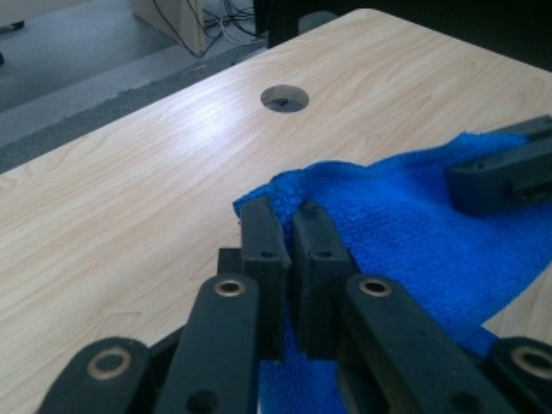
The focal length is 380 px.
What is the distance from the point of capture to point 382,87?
40.5 centimetres

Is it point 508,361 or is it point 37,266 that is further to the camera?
point 37,266

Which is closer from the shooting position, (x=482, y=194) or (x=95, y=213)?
(x=482, y=194)

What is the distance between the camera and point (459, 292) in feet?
0.407

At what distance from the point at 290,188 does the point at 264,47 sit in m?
1.672

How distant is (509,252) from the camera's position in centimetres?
15.0

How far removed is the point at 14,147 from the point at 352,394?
1.397m

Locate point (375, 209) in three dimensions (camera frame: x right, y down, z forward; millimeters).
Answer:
(31, 1, 122)

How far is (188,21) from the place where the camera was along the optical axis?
1.501m

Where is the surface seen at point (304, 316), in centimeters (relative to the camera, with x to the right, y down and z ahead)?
(0.6, 2.4, 8.1)

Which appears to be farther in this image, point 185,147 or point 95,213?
point 185,147

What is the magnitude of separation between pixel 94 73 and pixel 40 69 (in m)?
0.233

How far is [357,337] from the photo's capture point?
65 mm

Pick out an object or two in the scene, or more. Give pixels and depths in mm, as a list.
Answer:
- cloth (392, 214): 125 mm

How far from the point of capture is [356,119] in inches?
14.43

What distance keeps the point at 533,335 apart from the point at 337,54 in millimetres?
341

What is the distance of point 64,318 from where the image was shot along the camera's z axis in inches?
8.71

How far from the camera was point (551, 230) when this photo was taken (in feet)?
0.515
